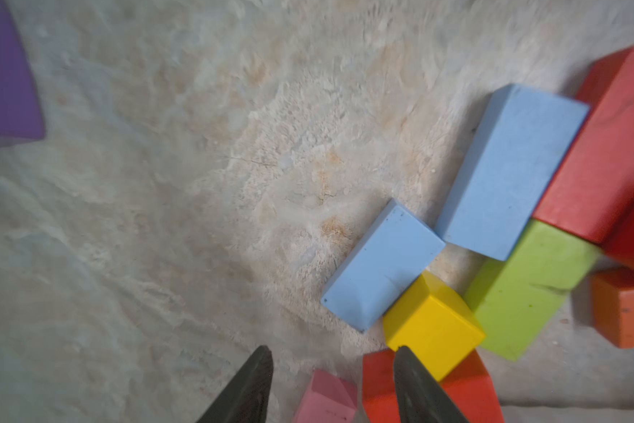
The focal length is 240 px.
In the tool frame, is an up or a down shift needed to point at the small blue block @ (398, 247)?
up

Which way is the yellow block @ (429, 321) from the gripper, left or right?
right

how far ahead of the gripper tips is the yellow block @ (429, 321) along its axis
0.8 centimeters

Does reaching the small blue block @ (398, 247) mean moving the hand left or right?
right

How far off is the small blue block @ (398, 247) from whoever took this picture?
10.7 centimeters

